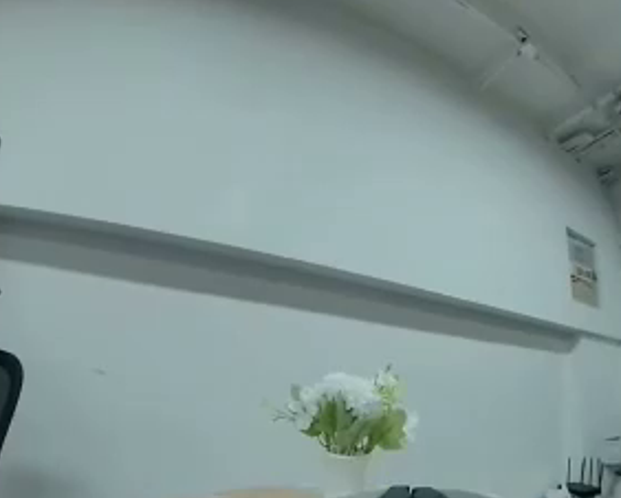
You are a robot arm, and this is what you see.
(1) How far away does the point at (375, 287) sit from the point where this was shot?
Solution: Around 146.5 cm
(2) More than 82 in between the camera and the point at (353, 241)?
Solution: No
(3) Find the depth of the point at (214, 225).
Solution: Around 126.0 cm
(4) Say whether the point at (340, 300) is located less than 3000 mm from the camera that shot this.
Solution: Yes
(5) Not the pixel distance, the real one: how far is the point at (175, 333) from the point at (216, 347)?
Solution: Around 16.4 cm
